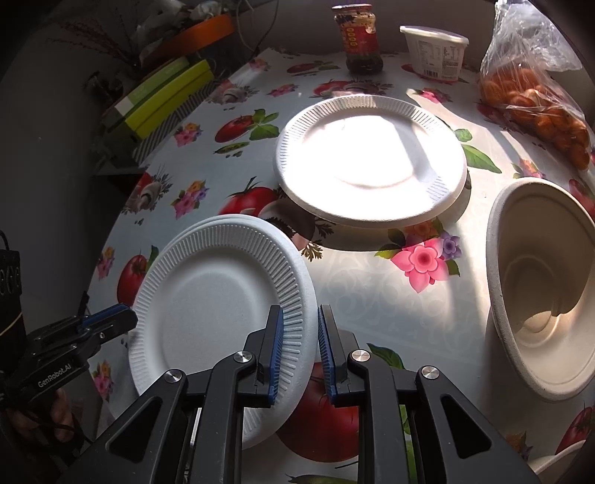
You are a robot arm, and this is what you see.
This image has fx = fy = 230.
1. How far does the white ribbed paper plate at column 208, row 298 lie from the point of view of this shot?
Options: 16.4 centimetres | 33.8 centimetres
16.4 centimetres
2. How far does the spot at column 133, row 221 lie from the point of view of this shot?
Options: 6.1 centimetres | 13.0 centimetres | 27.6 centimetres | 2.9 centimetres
27.6 centimetres
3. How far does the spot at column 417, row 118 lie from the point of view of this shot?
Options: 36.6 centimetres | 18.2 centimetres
18.2 centimetres
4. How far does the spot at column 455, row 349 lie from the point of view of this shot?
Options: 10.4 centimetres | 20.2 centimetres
10.4 centimetres
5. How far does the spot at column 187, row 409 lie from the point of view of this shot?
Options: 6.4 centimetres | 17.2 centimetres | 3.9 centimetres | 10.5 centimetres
6.4 centimetres
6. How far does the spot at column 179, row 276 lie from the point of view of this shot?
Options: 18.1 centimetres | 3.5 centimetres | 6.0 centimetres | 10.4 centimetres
18.1 centimetres
